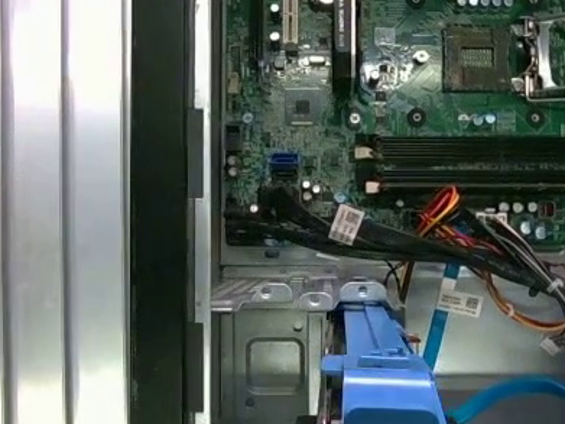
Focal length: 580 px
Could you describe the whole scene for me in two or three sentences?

An open computer case is seen from above, with a green circuit board, long black slots and bundles of black, orange and red cables. A blue plastic piece sits at the bottom next to flat blue cables. On the left, a dark strip runs beside a shiny, ribbed metal surface.

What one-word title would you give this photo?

Electronics

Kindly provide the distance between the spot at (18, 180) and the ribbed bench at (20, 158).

Approximately 14 mm.

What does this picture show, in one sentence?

It shows the inside of an opened computer, with a green circuit board, cables and blue plastic parts, beside a ribbed silvery surface.

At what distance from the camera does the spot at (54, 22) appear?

393 mm from the camera.

